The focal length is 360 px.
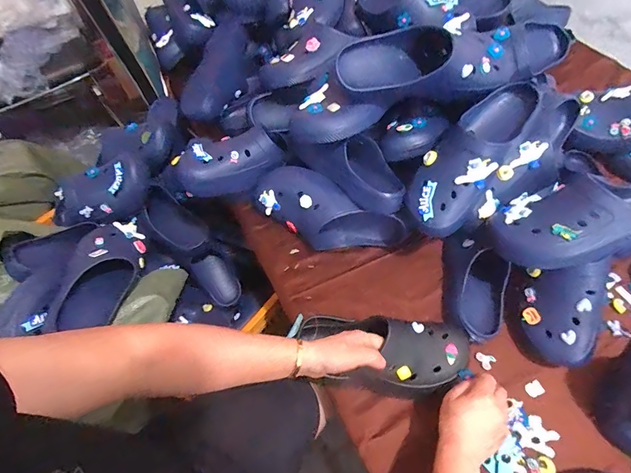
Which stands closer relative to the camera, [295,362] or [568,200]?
[295,362]

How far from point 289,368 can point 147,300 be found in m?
0.384

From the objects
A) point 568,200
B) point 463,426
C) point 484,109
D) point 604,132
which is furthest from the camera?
point 604,132

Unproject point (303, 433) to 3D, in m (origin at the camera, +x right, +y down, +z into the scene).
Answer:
(-0.024, 0.392, 0.718)

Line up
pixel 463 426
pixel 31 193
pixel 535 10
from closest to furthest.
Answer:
pixel 463 426
pixel 535 10
pixel 31 193

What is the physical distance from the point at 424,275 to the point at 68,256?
67.9cm

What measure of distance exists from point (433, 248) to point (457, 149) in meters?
0.202

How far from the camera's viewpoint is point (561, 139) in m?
0.664

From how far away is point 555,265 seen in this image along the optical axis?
53.2 centimetres

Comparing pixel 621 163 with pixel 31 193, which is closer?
pixel 621 163

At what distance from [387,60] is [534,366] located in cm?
54.6

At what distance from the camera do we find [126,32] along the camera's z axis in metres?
0.869

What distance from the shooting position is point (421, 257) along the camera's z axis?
2.262ft

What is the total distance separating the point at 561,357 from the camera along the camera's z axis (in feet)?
1.796

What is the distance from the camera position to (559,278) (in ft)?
1.828

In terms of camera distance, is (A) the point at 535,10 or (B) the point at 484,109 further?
(A) the point at 535,10

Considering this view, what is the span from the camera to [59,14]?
137.2 centimetres

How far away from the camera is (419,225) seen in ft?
1.845

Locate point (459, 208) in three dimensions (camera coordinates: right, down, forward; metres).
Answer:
(0.218, -0.043, 0.547)

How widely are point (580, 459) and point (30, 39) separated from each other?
6.332 ft

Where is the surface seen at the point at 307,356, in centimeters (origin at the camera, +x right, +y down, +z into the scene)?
(-1.1, 15.5, 46.3)

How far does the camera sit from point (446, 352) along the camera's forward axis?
0.541 metres

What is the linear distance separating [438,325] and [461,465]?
7.89 inches
